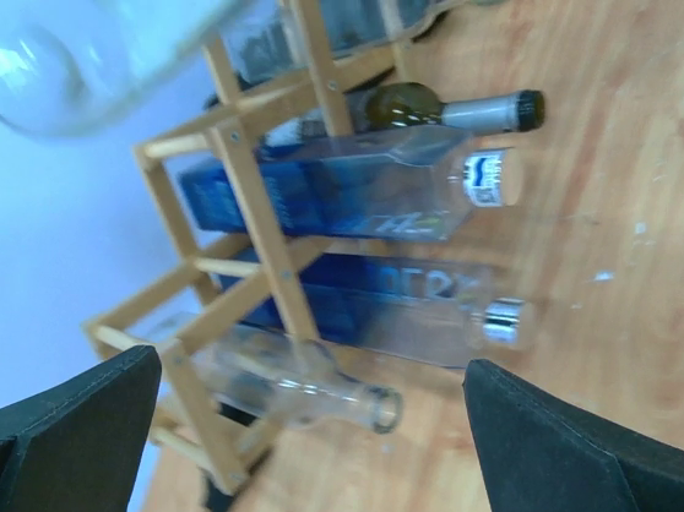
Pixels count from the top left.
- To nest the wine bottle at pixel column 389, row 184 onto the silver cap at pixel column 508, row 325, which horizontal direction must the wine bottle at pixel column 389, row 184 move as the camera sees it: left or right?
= right
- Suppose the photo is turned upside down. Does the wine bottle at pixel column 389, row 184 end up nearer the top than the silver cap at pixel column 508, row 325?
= no
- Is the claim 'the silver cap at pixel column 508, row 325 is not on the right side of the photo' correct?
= no
